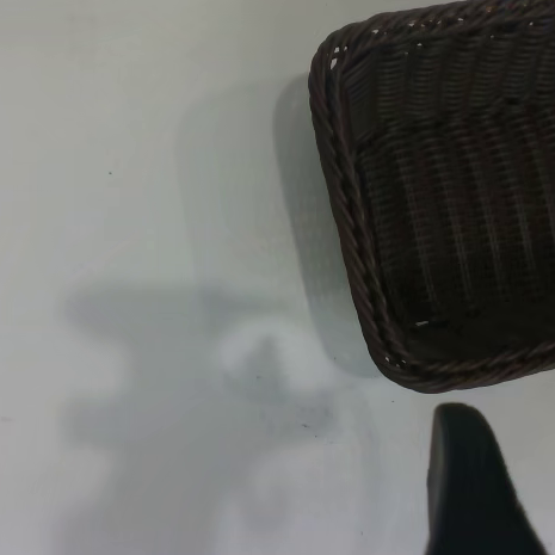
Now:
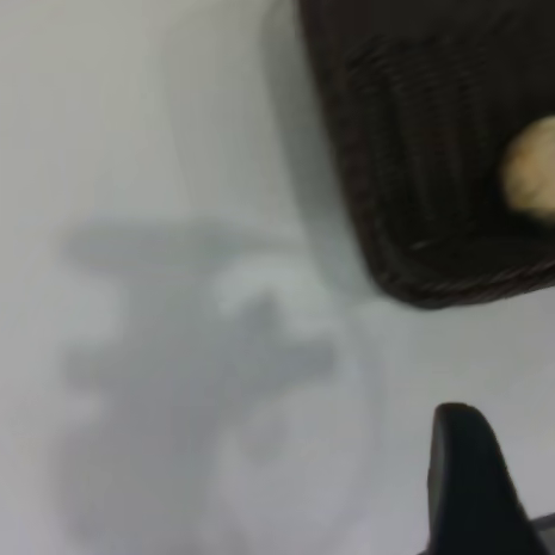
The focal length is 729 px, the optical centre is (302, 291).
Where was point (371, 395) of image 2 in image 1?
[371, 471]
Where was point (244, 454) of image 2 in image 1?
[240, 527]
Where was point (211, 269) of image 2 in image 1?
[216, 338]
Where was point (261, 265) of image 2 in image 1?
[266, 336]
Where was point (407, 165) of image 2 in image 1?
[412, 243]
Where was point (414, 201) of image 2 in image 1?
[418, 278]
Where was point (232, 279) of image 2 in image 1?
[235, 349]
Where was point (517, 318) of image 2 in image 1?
[518, 396]
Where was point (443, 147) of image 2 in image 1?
[447, 227]
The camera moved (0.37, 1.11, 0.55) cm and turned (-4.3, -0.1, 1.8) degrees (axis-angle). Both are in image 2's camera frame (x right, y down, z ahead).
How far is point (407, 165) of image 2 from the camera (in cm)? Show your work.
Match in image 1: (412, 243)
Lens distortion: small
Corrected for the turn = (412, 243) rotated by (4.3, 0.1, -1.8) degrees = (412, 184)
Shift in y = 184 − 165 = 19 px
Pixels from centre = 184 − 291 = -107 px
Depth = (focal length × move down − pixels from centre × move ahead) ÷ shift = (729 × 1.11 − (-107) × 0.55) ÷ 19 = (809.19 − (-58.85)) ÷ 19 = 868.04 ÷ 19 = 45.7 cm
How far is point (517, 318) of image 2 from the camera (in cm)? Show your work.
Match in image 1: (518, 396)
Lens distortion: small
Corrected for the turn = (518, 396) rotated by (4.3, 0.1, -1.8) degrees = (520, 334)
Shift in y = 334 − 318 = 16 px
Pixels from centre = 334 − 291 = 43 px
Depth = (focal length × move down − pixels from centre × move ahead) ÷ shift = (729 × 1.11 − 43 × 0.55) ÷ 16 = (809.19 − 23.65) ÷ 16 = 785.54 ÷ 16 = 49.1 cm
